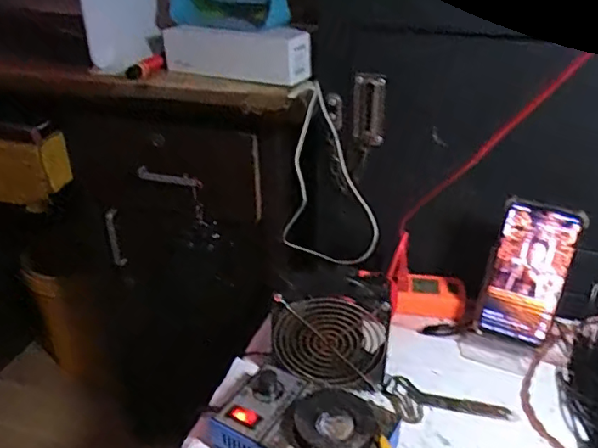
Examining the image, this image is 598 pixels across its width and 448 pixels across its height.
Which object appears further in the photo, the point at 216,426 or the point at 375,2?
the point at 375,2

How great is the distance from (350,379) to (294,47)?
0.373 meters

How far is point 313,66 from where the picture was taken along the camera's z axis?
68.0cm

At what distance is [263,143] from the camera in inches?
28.52

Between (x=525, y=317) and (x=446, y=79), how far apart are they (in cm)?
28.2

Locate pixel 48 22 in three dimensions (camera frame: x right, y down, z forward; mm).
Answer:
(-393, -317, 892)

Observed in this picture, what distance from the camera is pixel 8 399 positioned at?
1.308 m

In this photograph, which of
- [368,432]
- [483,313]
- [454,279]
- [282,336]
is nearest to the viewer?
[368,432]

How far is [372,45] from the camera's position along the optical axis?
637 millimetres

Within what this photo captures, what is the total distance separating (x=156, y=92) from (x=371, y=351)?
0.410 m

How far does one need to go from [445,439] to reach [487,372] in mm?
113

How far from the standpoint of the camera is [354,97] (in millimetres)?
666

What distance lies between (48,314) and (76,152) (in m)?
0.428

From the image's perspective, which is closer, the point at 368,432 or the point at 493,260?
the point at 368,432

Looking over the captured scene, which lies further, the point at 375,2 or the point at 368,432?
the point at 375,2

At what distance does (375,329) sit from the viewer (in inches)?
22.42

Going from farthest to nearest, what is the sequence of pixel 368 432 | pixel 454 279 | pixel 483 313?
pixel 454 279, pixel 483 313, pixel 368 432

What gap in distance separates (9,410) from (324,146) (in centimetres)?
104.5

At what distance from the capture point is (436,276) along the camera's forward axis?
0.740m

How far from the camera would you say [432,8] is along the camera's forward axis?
0.616m

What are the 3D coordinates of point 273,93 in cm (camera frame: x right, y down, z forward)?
(-3.0, -15.0, 65.1)

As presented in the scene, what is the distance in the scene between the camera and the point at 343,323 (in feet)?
1.865

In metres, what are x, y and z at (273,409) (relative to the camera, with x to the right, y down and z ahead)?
(-0.024, 0.174, 0.532)
